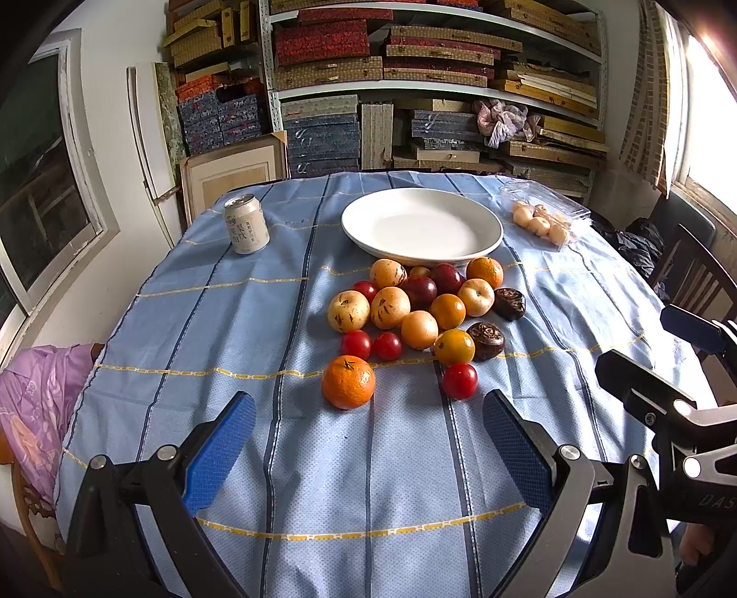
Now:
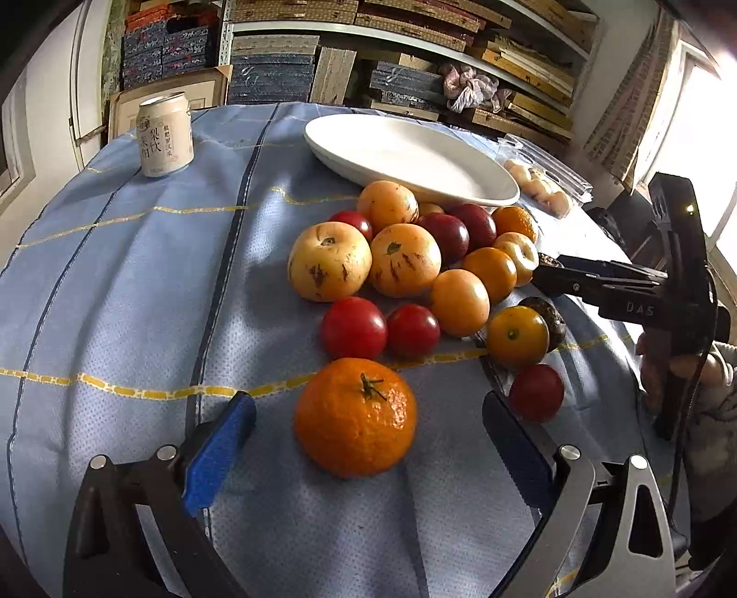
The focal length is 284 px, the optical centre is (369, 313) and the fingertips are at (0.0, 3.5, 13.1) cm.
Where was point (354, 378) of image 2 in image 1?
[343, 361]
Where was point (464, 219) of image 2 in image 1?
[435, 277]
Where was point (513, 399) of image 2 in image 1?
[444, 383]
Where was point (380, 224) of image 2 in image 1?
[380, 287]
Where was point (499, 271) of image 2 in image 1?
[448, 309]
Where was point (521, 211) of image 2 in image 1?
[486, 261]
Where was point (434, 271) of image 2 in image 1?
[402, 313]
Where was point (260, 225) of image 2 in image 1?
[315, 292]
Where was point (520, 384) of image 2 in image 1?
[447, 374]
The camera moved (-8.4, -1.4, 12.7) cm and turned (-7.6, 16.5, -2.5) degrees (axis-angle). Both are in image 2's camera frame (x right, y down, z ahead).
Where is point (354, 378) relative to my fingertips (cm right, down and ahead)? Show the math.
Match in image 1: (343, 361)
Lens distortion: small
With the camera's turn undone = (343, 361) rotated by (7.6, -16.5, 2.5) degrees = (255, 322)
Parallax in x = 255 - 354 = -99 px
Pixels from centre = 255 - 369 = -114 px
Depth = (focal length * move right - pixels from centre * move ahead) / parallax = (284 * (-8.4) - (-114) * 12.7) / (-99) = (-2385.6 - (-1447.8)) / (-99) = -937.8 / (-99) = 9.5 cm
Right of the camera = (x - centre x) * depth / focal length = (354 - 369) * 9.5 / 284 = -0.5 cm
Down from the camera = (y - centre y) * depth / focal length = (378 - 313) * 9.5 / 284 = 2.2 cm
From the fingertips = (right, down, depth) - fingertips = (-0.5, 2.2, 9.5) - (0.0, 3.5, 13.1) = (-0.5, -1.3, -3.6) cm
Would closing now pinch that exact spot? no
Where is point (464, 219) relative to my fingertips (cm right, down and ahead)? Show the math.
Match in image 1: (435, 277)
Lens distortion: small
With the camera's turn undone = (435, 277) rotated by (7.6, -16.5, 2.5) degrees = (355, 240)
Parallax in x = 355 - 464 = -109 px
Pixels from centre = 355 - 369 = -14 px
Depth = (focal length * move right - pixels from centre * move ahead) / parallax = (284 * (-8.4) - (-14) * 12.7) / (-109) = (-2385.6 - (-177.8)) / (-109) = -2207.8 / (-109) = 20.3 cm
Right of the camera: about 7.4 cm
Down from the camera: about -7.3 cm
From the fingertips = (right, down, depth) - fingertips = (7.4, -7.3, 20.3) - (0.0, 3.5, 13.1) = (7.4, -10.8, 7.2) cm
Would closing now pinch that exact spot? no
